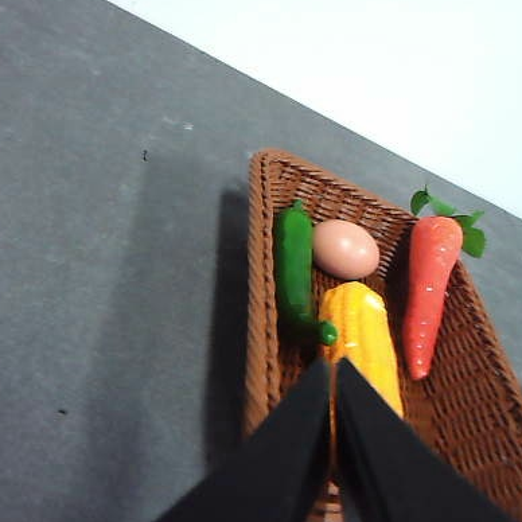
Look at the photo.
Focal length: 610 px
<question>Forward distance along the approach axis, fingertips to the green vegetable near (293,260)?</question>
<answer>Approx. 0.281 meters.</answer>
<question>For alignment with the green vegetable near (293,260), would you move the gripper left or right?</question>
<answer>Left, judging by the image.</answer>
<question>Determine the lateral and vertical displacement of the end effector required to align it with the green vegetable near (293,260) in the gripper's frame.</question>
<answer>Move the gripper 0.028 meters left and 0.097 meters down.</answer>
